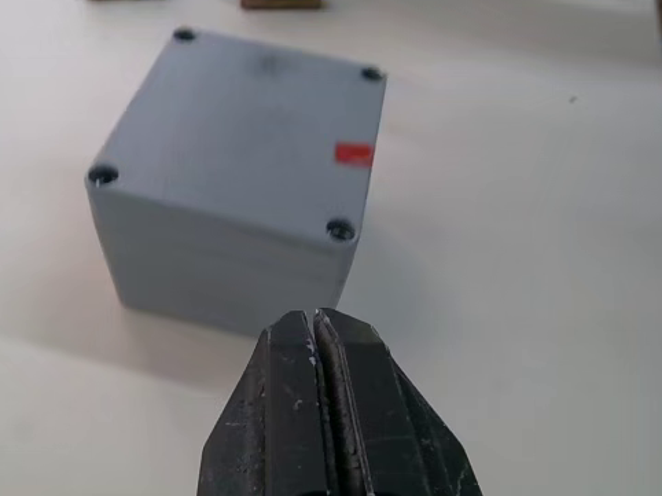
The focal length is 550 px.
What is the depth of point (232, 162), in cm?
14.2
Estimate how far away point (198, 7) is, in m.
0.287
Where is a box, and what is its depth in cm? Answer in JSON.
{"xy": [225, 183], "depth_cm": 13.7}
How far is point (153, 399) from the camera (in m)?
0.163
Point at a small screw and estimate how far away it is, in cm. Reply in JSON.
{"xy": [103, 173], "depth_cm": 14.1}
